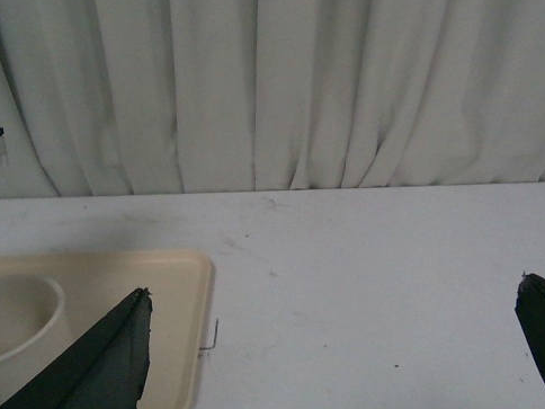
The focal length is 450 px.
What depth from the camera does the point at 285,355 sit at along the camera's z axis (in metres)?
0.412

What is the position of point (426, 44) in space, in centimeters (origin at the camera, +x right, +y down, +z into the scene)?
(17.6, -18.4, 50.4)

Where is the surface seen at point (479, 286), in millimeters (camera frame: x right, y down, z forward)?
(226, 90, 488)

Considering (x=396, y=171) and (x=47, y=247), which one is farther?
(x=396, y=171)

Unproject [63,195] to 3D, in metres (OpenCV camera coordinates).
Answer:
(-0.302, -0.013, 0.651)

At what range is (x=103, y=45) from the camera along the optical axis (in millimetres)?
490

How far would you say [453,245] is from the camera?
54.9 centimetres

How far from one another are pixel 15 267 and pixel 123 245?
11.9cm

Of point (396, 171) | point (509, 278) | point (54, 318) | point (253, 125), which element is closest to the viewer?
point (54, 318)

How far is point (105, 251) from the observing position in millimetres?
521

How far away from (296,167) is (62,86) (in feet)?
1.012

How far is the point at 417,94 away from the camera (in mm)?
543

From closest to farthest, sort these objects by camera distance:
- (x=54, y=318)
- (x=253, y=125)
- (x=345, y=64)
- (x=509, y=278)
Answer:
(x=54, y=318)
(x=509, y=278)
(x=345, y=64)
(x=253, y=125)

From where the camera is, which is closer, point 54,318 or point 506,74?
point 54,318

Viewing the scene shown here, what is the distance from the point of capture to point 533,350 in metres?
0.094

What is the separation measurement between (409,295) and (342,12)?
1.069 feet

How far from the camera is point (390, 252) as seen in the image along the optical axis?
1.763 feet

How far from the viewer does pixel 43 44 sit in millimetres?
502

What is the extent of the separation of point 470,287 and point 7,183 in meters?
0.614

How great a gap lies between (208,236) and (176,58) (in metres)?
0.218

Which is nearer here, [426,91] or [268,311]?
[268,311]

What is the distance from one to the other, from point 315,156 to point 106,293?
312mm

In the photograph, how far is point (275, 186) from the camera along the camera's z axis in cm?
65.2
